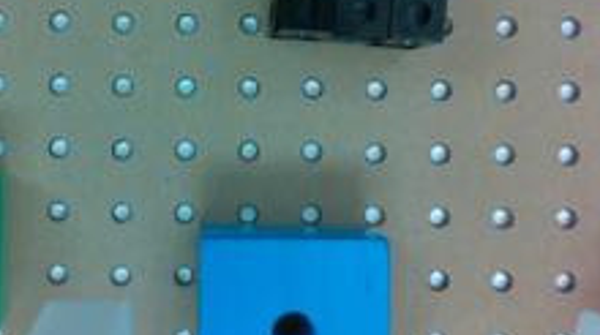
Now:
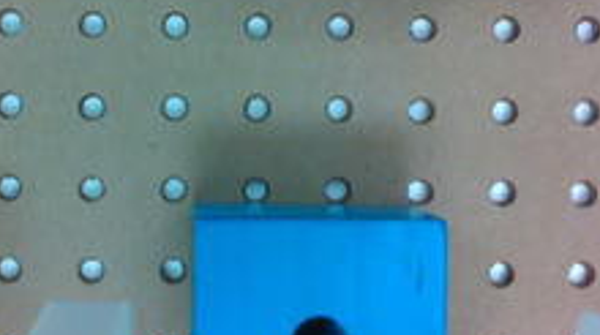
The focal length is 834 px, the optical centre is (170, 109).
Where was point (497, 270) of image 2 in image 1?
[436, 277]
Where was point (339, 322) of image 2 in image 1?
[308, 317]
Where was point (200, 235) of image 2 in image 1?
[204, 250]
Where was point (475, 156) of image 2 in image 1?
[418, 189]
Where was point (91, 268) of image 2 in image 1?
[120, 274]
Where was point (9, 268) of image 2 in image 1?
[57, 273]
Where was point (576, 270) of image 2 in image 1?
[498, 278]
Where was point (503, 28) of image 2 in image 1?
[438, 89]
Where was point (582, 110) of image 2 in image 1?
[501, 153]
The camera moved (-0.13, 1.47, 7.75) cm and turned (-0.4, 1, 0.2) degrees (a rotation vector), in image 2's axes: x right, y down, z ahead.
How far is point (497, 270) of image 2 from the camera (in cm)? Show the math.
Same point in image 1: (436, 277)
Lens distortion: small
With the camera's turn undone = (436, 277) rotated by (0.4, -1, -0.2) degrees = (420, 269)
Parallax in x = 420 - 497 = -77 px
Pixels from centre = 420 - 170 = 250 px
Depth = (focal length * move right - pixels from centre * move ahead) / parallax = (834 * (-0.13) - 250 * 7.75) / (-77) = (-108.42 - 1937.5) / (-77) = -2045.92 / (-77) = 26.6 cm
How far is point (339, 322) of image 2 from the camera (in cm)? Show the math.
Same point in image 1: (308, 317)
Lens distortion: small
With the camera's turn undone = (308, 317) rotated by (0.4, -1, -0.2) degrees = (294, 310)
Parallax in x = 294 - 339 = -45 px
Pixels from centre = 294 - 170 = 124 px
Depth = (focal length * move right - pixels from centre * move ahead) / parallax = (834 * (-0.13) - 124 * 7.75) / (-45) = (-108.42 - 961) / (-45) = -1069.42 / (-45) = 23.8 cm
